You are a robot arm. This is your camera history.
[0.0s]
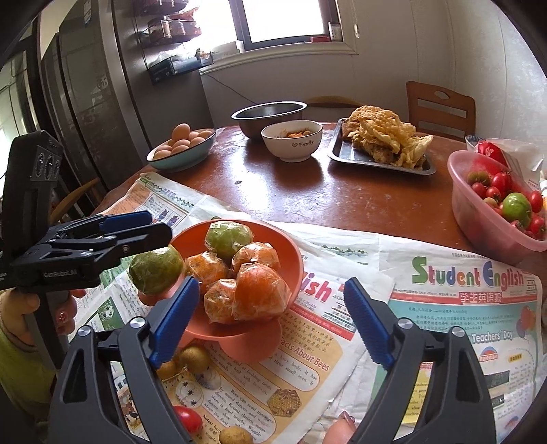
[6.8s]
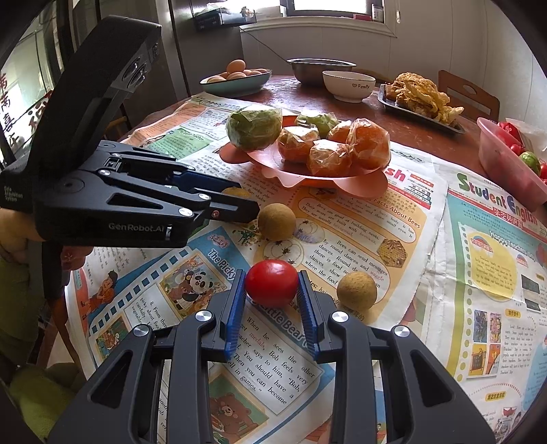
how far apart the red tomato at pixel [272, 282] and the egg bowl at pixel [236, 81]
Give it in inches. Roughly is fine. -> Roughly 18 in.
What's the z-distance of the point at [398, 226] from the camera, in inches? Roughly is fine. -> The depth is 6 in.
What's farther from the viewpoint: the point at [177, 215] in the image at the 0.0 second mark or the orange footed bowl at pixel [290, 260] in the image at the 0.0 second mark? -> The farther one is the point at [177, 215] in the image at the 0.0 second mark.
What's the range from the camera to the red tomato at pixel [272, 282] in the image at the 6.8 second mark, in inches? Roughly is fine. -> About 4 in from the camera.
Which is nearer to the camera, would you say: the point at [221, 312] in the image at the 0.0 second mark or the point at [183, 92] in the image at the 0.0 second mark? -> The point at [221, 312] in the image at the 0.0 second mark is closest.
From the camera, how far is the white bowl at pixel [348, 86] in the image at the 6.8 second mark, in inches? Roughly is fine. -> 12 in, roughly.
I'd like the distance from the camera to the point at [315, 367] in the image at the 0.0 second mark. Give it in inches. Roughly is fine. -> The depth is 5 in.
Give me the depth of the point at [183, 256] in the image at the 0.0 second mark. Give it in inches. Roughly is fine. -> About 9 in.
